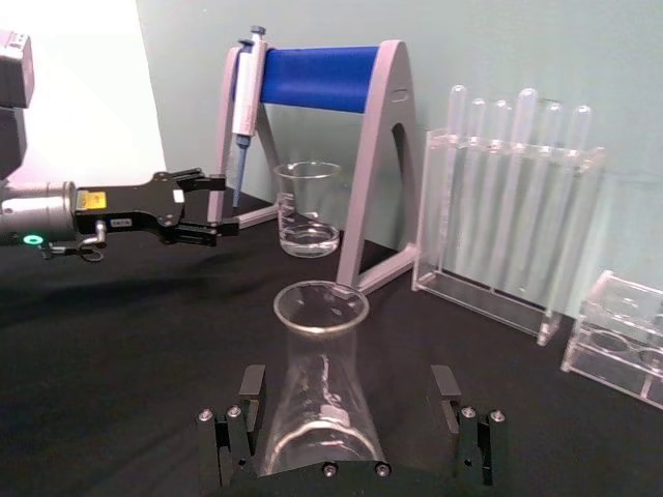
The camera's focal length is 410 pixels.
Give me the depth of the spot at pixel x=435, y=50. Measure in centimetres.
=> 46.1 centimetres
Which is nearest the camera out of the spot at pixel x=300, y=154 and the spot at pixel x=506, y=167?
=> The spot at pixel x=506, y=167
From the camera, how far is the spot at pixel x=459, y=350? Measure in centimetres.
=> 39.1 centimetres
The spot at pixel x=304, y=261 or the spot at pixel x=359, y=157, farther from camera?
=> The spot at pixel x=304, y=261
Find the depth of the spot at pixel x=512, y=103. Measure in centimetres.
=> 41.8 centimetres
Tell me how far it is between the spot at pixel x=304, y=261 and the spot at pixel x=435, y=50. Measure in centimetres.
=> 30.5 centimetres
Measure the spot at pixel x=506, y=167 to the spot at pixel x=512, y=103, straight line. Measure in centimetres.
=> 6.5 centimetres
